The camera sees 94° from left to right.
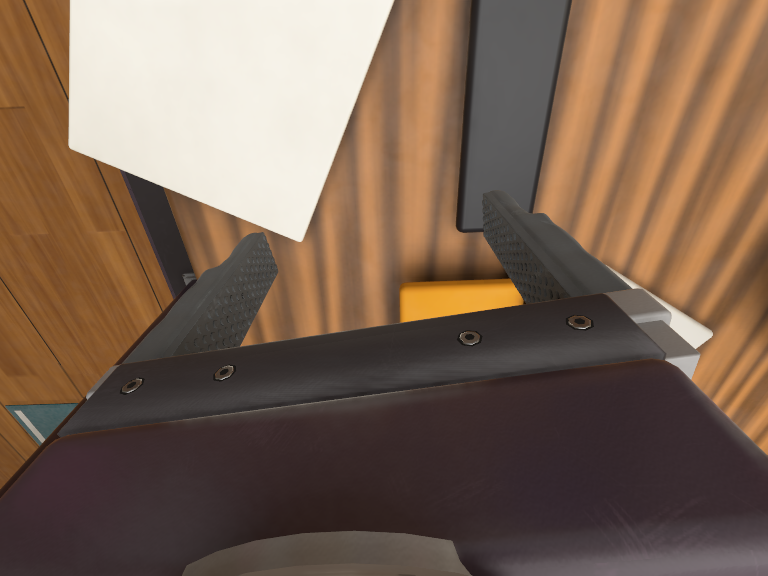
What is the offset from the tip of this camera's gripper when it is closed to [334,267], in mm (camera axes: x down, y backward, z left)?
(7, -181, 46)

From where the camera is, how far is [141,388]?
74 millimetres

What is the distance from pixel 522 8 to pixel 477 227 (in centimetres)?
16.0

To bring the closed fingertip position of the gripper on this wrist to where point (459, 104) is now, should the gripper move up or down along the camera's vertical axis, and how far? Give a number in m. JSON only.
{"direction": "up", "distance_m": 0.121}

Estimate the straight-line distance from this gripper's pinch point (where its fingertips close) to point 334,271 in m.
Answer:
0.190

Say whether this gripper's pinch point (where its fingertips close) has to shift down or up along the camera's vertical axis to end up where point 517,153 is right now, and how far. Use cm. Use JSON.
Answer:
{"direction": "up", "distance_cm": 8.3}

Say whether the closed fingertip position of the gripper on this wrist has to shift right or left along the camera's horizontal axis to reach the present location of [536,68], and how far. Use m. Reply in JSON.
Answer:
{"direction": "right", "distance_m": 0.117}

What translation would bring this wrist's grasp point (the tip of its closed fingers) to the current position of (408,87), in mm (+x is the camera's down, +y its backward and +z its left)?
(-131, -98, -24)

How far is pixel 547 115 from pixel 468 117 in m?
0.062

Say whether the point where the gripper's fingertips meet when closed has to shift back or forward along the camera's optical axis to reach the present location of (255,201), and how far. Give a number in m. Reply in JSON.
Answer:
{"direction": "forward", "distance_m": 0.129}

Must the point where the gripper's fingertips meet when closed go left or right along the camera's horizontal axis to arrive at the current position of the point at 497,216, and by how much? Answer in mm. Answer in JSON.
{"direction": "right", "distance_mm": 53}

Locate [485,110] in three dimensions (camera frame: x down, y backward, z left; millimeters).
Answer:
(-138, -277, -79)

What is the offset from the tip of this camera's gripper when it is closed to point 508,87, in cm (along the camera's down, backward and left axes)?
(-12.4, -8.5, -9.9)

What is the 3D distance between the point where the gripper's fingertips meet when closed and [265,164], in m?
0.166

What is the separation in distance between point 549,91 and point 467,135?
0.217 ft

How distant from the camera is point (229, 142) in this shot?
288 millimetres

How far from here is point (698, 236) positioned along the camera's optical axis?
349 millimetres

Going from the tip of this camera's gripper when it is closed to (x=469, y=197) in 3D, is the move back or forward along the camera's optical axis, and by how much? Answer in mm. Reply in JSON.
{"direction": "forward", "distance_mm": 129}

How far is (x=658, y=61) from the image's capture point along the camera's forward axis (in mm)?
273

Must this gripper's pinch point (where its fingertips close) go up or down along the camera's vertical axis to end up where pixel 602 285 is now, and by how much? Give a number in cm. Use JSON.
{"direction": "down", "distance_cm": 2.7}
